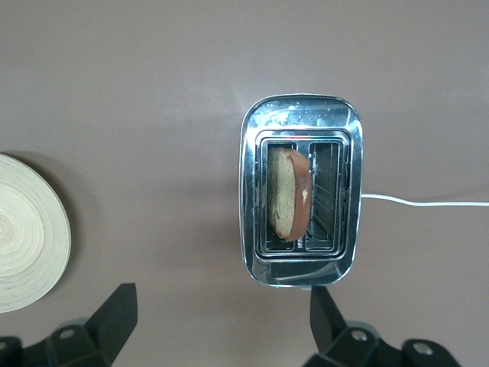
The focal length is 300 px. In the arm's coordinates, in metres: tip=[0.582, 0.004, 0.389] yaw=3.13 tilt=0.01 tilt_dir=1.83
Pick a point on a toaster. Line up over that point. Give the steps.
Toaster: pixel (325, 191)
Spot straight below the gripper: (237, 189)
Gap right in the image ≈ 0.124 m
Gap up in the image ≈ 0.017 m
Image right, in the arm's axes = (cos(yaw), sin(yaw)) = (cos(3.13), sin(3.13)) = (-1.000, 0.012)
Image up, in the arm's axes = (-sin(yaw), cos(yaw)) = (-0.012, -1.000)
Move = gap right * image right + gap up * image up = 0.124 * (-1.000, 0.012) + 0.017 * (-0.012, -1.000) = (-0.124, -0.016) m
Goal = tip + move = (0.582, 0.004) + (-0.124, -0.016) = (0.458, -0.012) m
Distance to move = sqrt((-0.124)^2 + (-0.016)^2) = 0.125 m
Lined up already (within 0.02 m)? 0.125 >= 0.02, so no
